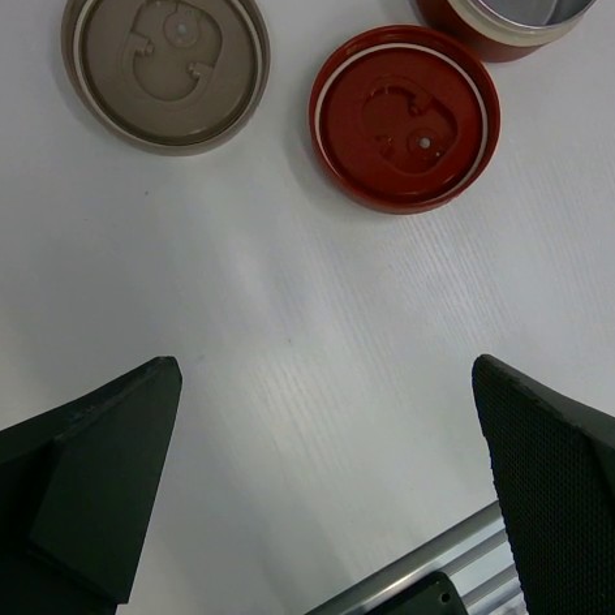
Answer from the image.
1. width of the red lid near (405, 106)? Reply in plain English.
The width of the red lid near (405, 106) is 0.116m.
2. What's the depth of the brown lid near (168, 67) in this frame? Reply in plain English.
The estimated depth of the brown lid near (168, 67) from the camera is 0.301m.
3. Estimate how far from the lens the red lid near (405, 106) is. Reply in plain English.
The red lid near (405, 106) appears at a camera distance of 0.322m.
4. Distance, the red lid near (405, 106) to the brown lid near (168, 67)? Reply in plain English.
As the crow flies, the red lid near (405, 106) to the brown lid near (168, 67) is 0.147m.
